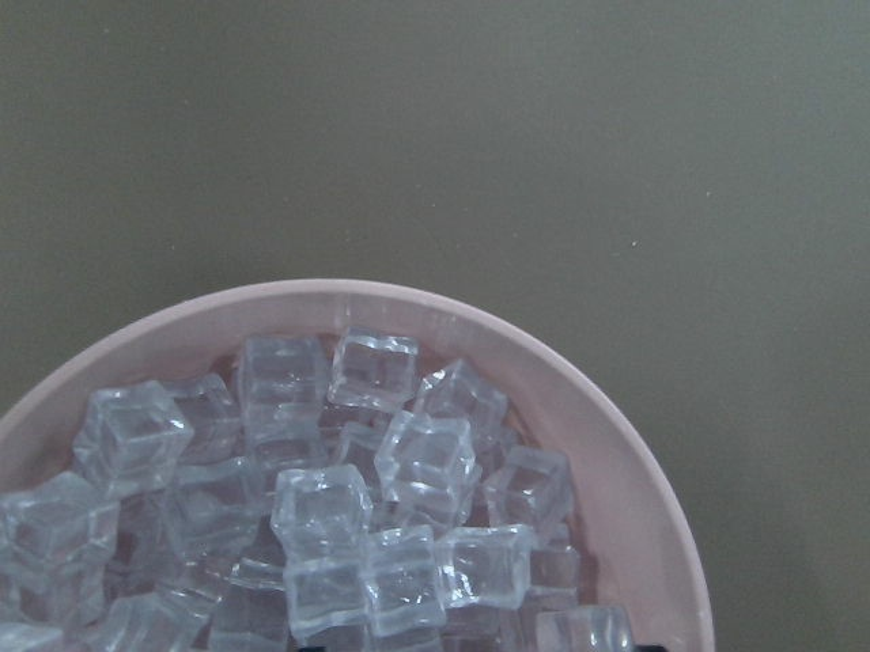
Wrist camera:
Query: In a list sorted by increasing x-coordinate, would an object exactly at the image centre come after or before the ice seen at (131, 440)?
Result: After
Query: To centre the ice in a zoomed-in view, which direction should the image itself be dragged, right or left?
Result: Right
